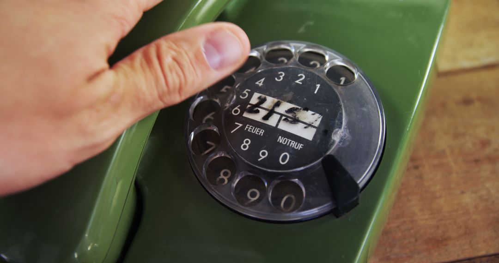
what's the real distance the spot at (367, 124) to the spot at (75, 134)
Around 10.6 centimetres
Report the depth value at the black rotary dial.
Around 22.5 centimetres
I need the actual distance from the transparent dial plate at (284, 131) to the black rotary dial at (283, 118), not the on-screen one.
Around 0.5 centimetres
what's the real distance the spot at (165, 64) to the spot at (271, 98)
Around 5.0 centimetres
